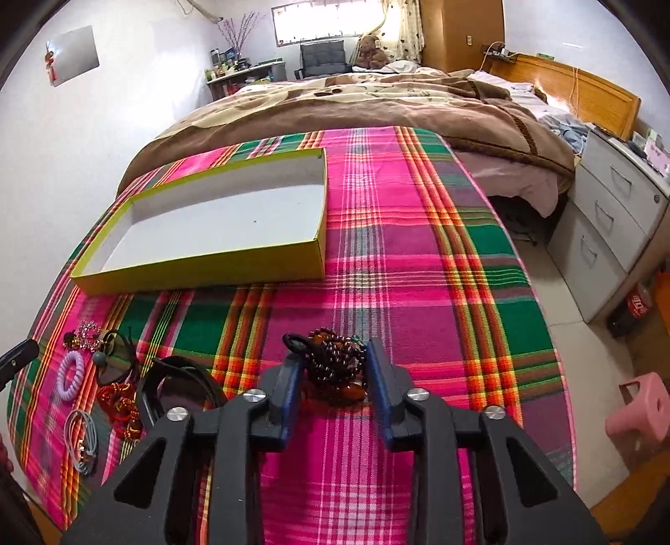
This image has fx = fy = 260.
Query: How much more depth does the point at (274, 160) have than the point at (490, 426)? Give it in millimetres.
Result: 189mm.
Query: How much more depth does the point at (545, 305) have than the point at (215, 242)? Give it in millimetres.
Result: 451mm.
Query: How much more depth does the point at (199, 261) have than the point at (267, 391)? Give it in millimetres.
Result: 69mm.
Query: How far away from the viewer does the point at (468, 307) sit? Give it in millimetres.
Result: 141mm.
Query: Please estimate how far the point at (215, 242) lies from the point at (267, 391). Give it in millimetres.
Result: 165mm.
Query: Distance between the point at (199, 261) and the point at (274, 160) please
Give it in millimetres.
Result: 151mm.
